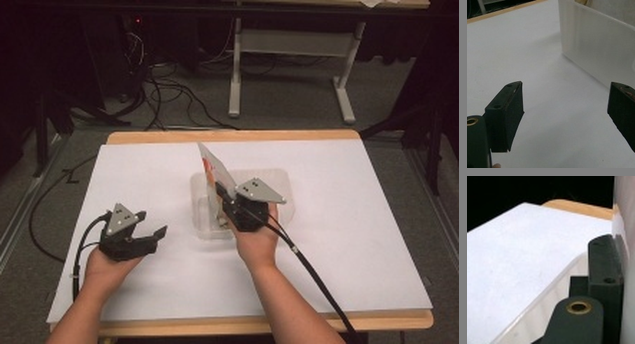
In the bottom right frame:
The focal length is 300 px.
camera depth of the surface at (531, 208):
0.517 m
depth at the surface at (555, 255):
0.385 m
viewer distance to the surface at (524, 303):
0.319 m
which farther the surface at (569, 339) vs the surface at (519, 261):
the surface at (519, 261)
the surface at (569, 339) to the surface at (531, 208) straight line:
0.467 m
